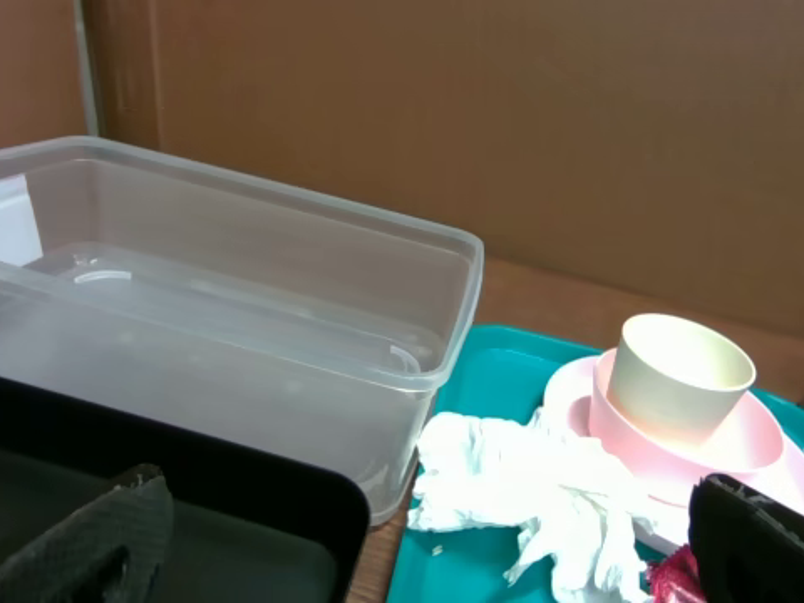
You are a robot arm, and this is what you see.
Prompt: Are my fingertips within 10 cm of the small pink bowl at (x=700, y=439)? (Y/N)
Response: N.

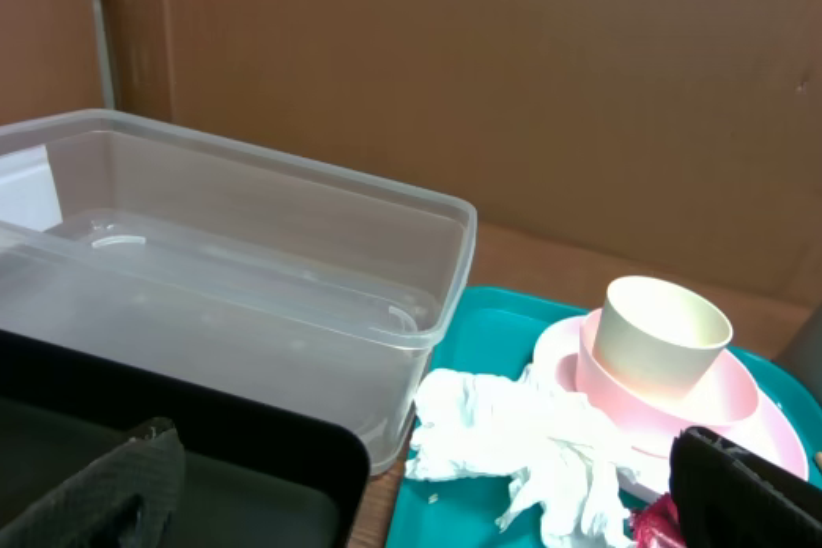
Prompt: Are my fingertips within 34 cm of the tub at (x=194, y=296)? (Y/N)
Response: Y.

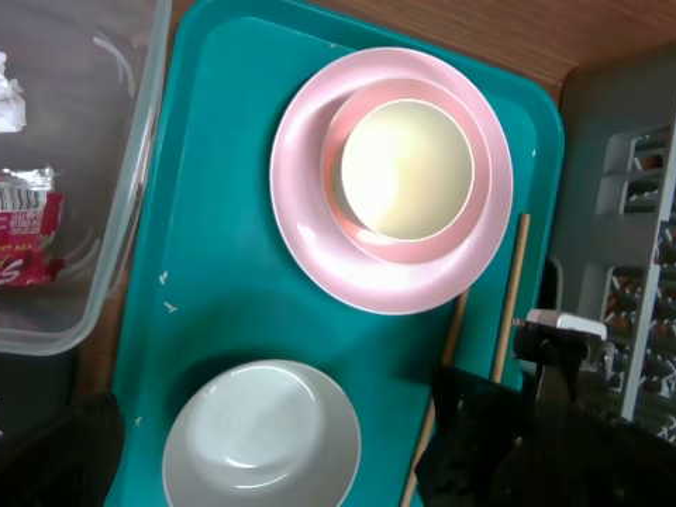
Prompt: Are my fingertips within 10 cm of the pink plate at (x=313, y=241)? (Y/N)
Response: N.

